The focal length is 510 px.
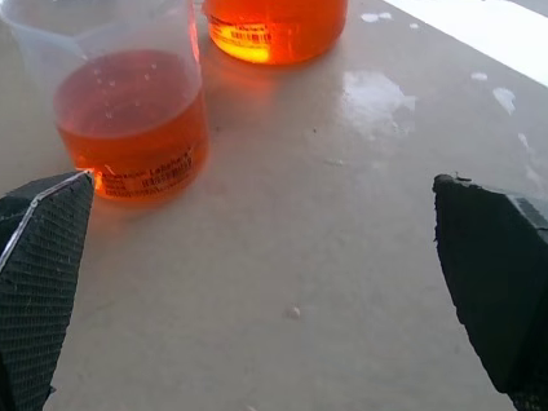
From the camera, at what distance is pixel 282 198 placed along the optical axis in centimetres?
22.3

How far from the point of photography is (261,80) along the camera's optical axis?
0.280m

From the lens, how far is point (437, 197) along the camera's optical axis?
10.5cm

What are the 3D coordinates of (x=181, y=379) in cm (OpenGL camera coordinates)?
(-3.1, -5.8, -17.3)

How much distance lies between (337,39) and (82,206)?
0.791 ft

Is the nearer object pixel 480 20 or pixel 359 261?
pixel 359 261

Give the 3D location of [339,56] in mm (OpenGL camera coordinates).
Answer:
(37, 84, -291)

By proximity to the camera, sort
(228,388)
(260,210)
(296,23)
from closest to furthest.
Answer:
(228,388), (260,210), (296,23)

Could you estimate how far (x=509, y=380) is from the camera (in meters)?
0.082

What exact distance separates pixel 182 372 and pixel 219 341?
1.6 centimetres

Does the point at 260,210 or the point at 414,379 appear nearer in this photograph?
the point at 414,379

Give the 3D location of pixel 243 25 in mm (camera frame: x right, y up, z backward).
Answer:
(-17, 100, -280)

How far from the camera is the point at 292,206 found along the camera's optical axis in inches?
8.68

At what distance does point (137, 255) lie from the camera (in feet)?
0.676

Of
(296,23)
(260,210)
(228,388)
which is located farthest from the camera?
(296,23)

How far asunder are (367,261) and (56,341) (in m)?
0.140

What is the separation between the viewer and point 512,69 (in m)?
0.276

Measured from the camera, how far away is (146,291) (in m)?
0.195

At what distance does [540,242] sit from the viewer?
0.246 ft

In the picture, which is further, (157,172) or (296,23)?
(296,23)

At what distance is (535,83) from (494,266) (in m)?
0.218

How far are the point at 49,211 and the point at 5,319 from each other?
2.0 centimetres

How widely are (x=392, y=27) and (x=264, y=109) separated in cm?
10.2
